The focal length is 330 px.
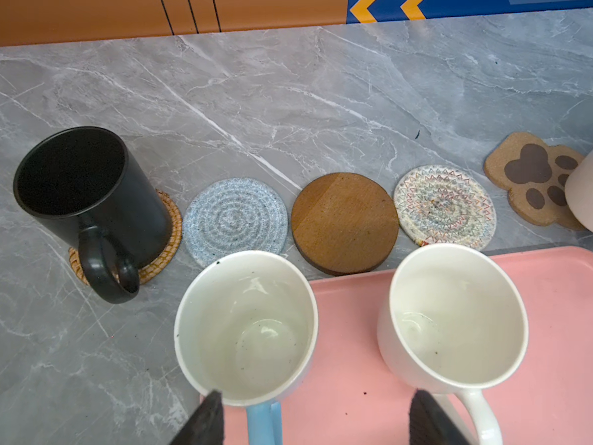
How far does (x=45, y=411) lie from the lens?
0.28 meters

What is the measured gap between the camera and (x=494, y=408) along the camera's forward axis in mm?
257

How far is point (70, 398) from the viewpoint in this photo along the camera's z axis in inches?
11.13

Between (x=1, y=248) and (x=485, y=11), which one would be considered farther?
(x=485, y=11)

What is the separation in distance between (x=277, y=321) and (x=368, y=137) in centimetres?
23.2

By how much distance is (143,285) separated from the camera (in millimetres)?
325

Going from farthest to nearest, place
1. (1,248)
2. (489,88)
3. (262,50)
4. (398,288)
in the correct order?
1. (262,50)
2. (489,88)
3. (1,248)
4. (398,288)

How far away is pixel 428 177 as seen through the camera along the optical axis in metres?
0.36

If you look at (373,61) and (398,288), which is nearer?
(398,288)

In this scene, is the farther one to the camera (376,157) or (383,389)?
(376,157)

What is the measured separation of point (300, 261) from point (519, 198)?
0.796 feet

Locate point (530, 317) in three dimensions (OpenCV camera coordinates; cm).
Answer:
(21.1, 7.9, 28.9)

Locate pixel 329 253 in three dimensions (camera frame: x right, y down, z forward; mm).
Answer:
(32, 27, 319)

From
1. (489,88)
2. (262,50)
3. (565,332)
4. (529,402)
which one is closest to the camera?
(529,402)

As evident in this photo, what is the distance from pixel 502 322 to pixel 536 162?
0.813 feet

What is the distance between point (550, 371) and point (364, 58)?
1.344 feet

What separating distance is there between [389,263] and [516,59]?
371mm

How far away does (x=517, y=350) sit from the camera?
0.18 m

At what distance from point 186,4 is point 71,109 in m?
0.22

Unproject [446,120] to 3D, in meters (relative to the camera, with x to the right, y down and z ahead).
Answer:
(0.190, -0.120, 0.409)

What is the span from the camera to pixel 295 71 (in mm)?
462

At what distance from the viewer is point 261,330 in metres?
0.29

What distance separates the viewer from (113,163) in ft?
1.01
